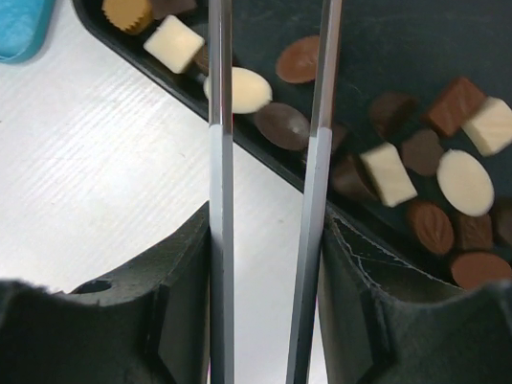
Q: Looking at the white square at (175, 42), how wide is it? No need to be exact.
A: 3 cm
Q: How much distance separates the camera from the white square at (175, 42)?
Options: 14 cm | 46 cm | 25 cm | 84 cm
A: 25 cm
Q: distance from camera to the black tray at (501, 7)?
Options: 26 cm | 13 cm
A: 26 cm
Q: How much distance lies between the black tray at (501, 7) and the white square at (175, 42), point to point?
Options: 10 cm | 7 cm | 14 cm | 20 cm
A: 20 cm
